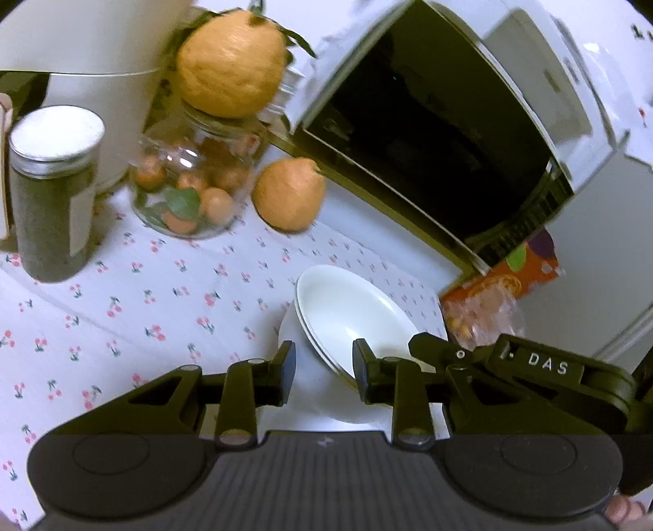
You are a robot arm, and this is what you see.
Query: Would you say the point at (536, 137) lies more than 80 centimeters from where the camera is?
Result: No.
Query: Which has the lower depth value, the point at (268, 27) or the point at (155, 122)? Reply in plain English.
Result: Of the point at (155, 122) and the point at (268, 27), the one nearer the lens is the point at (268, 27).
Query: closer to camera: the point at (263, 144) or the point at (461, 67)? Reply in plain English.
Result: When the point at (263, 144) and the point at (461, 67) are compared by distance to the camera, the closer is the point at (461, 67).
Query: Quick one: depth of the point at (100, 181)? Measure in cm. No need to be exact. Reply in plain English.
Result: In this image, the depth of the point at (100, 181) is roughly 22 centimeters.
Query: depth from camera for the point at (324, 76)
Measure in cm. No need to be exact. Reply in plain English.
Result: Looking through the camera, the point at (324, 76) is about 33 centimeters away.
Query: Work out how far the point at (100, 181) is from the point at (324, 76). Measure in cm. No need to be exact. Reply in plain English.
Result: A string stretched from the point at (100, 181) to the point at (324, 76) would measure 29 centimeters.
